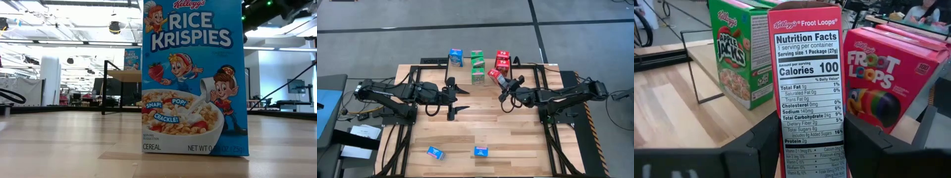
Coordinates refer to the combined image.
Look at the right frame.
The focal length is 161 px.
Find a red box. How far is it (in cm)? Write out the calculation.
Position in the image: (810, 89)
Opposite edges: (774, 92), (844, 88)
Span in the image = √((844 − 774)² + (92 − 88)²) = 70 px
Actual span ≈ 4.1 cm
Depth = focal length × actual span ÷ span in the image = 161 × 4.1 ÷ 70 = 9.4 cm
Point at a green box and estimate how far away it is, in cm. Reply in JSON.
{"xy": [740, 49], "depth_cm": 17.0}
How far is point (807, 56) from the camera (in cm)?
9.0
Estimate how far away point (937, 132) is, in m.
1.795
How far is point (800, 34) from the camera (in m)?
0.089
